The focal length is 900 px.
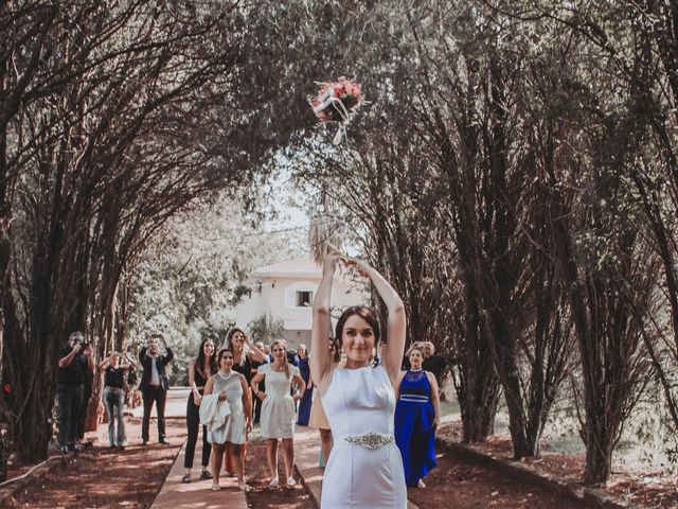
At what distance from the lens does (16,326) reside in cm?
1142

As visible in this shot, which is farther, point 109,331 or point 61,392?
point 109,331

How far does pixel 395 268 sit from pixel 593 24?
32.9ft

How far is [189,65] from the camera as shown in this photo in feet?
46.4

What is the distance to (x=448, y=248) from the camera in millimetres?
15812

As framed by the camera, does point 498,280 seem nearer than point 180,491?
No

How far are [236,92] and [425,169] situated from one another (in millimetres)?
3111

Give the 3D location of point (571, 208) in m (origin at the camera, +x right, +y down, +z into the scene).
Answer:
(2.52, -0.50, 9.80)

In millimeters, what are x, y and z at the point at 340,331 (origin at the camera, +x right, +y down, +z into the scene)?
(7, 349, 4105)

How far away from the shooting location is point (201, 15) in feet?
35.7

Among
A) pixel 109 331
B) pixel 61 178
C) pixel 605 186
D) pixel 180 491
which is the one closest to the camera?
pixel 605 186

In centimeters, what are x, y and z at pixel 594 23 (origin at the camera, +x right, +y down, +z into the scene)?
(200, -180, 707)

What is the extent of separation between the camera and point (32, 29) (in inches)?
330

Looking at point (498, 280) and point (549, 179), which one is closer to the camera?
point (549, 179)

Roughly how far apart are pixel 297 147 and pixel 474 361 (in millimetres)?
4145

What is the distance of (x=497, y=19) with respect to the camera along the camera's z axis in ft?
29.5

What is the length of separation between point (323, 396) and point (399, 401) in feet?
23.6

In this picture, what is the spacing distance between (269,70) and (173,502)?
4954 millimetres

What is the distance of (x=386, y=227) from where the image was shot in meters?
16.7

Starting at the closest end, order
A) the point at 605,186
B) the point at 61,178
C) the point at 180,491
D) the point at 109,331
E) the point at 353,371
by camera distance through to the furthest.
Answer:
the point at 353,371 → the point at 605,186 → the point at 180,491 → the point at 61,178 → the point at 109,331

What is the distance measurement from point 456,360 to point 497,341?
1.59 m

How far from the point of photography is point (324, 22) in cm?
1016

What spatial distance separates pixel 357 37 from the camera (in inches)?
402
